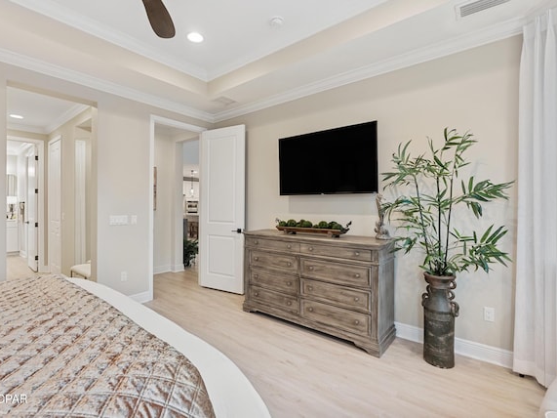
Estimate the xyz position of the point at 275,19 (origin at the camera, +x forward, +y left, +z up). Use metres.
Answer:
(2.59, 0.03, 1.72)

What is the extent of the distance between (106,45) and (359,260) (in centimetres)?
313

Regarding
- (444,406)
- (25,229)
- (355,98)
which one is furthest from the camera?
(25,229)

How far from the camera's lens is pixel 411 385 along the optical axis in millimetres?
2042

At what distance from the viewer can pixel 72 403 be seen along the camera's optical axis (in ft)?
2.31

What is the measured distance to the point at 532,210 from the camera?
2.14 meters

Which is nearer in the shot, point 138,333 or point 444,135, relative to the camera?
point 138,333

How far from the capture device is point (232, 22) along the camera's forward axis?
2628 millimetres

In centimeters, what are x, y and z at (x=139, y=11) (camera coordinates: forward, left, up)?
(243, 120, 171)

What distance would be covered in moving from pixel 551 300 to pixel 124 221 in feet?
13.2

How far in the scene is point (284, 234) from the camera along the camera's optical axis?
3139 mm

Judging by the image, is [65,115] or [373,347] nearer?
[373,347]

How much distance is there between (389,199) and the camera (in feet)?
9.42

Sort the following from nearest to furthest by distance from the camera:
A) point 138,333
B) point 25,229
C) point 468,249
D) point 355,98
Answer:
1. point 138,333
2. point 468,249
3. point 355,98
4. point 25,229

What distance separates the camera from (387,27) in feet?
7.52

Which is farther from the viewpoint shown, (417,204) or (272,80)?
(272,80)

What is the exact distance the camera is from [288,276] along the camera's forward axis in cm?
300

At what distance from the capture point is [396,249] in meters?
2.46

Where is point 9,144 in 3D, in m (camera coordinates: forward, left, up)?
(6.03, 5.87, 1.41)

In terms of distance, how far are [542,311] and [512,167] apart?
1.07 m

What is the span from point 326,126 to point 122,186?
2.53m

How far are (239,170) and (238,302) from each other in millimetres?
1765

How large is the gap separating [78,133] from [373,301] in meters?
4.81
